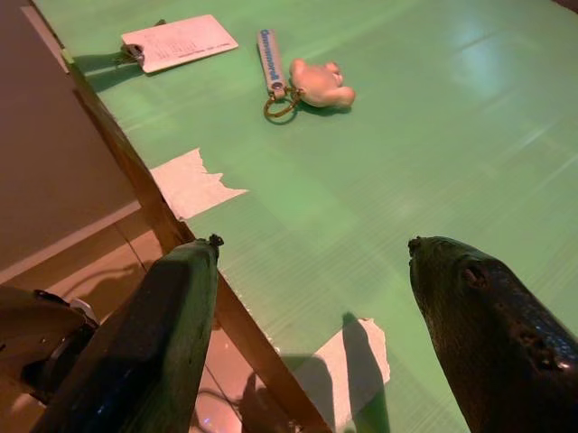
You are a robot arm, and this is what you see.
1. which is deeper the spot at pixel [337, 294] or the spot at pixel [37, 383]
spot at pixel [37, 383]
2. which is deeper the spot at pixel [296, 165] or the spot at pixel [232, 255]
spot at pixel [296, 165]
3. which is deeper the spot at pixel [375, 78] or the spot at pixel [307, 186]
spot at pixel [375, 78]
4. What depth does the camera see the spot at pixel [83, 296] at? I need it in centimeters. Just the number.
77.8
